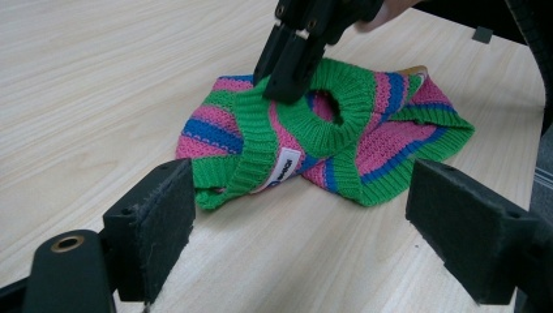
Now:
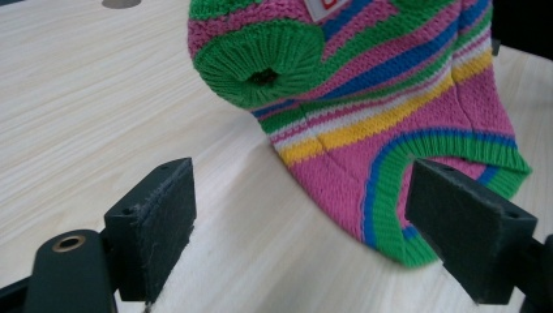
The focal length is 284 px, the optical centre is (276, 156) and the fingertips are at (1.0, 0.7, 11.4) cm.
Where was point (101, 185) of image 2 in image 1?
[118, 133]
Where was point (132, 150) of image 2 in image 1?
[147, 106]
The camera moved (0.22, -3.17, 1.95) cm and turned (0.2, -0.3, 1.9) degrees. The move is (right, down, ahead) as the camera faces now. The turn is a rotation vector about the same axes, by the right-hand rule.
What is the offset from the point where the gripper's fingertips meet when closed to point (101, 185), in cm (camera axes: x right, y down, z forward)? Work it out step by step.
Match in image 1: (118, 133)
Lens distortion: small
With the camera's turn undone = (118, 133) rotated by (-0.2, 0.3, -1.9) degrees = (119, 139)
Shift in y = 139 − 185 = -46 px
Pixels from centre = 139 − 156 = -17 px
Depth = (focal length × move down − pixels from centre × move ahead) / shift = (284 × (-3.17) − (-17) × 1.95) / (-46) = (-900.28 − (-33.15)) / (-46) = -867.13 / (-46) = 18.9 cm
Right of the camera = (x − centre x) × depth / focal length = (101 − 276) × 18.9 / 284 = -11.6 cm
Down from the camera = (y − centre y) × depth / focal length = (185 − 156) × 18.9 / 284 = 1.9 cm
From the fingertips = (right, down, depth) − fingertips = (-11.6, 1.9, 18.9) − (1.0, 0.7, 11.4) = (-12.6, 1.2, 7.5) cm
Would closing now pinch that exact spot? no
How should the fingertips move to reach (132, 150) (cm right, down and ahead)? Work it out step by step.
Match in image 1: (147, 106)
Lens distortion: small
With the camera's turn undone = (147, 106) rotated by (-0.2, 0.3, -1.9) degrees = (147, 111)
Shift in y = 111 − 150 = -39 px
Pixels from centre = 111 − 156 = -45 px
Depth = (focal length × move down − pixels from centre × move ahead) / shift = (284 × (-3.17) − (-45) × 1.95) / (-39) = (-900.28 − (-87.75)) / (-39) = -812.53 / (-39) = 20.8 cm
Right of the camera = (x − centre x) × depth / focal length = (132 − 276) × 20.8 / 284 = -10.5 cm
Down from the camera = (y − centre y) × depth / focal length = (150 − 156) × 20.8 / 284 = -0.4 cm
From the fingertips = (right, down, depth) − fingertips = (-10.5, -0.4, 20.8) − (1.0, 0.7, 11.4) = (-11.5, -1.1, 9.4) cm
Would closing now pinch that exact spot? no
